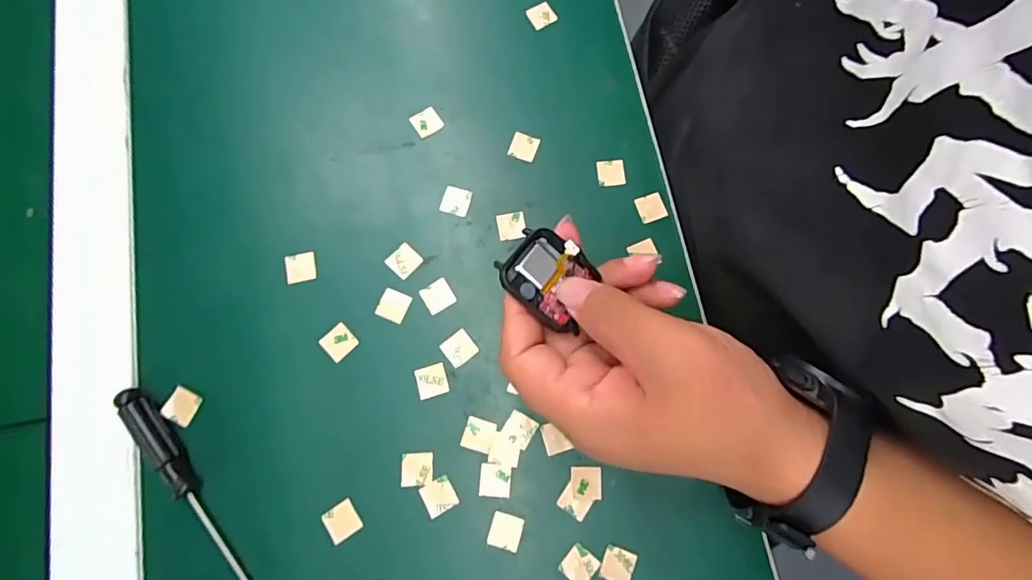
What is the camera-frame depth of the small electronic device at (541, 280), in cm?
23.8
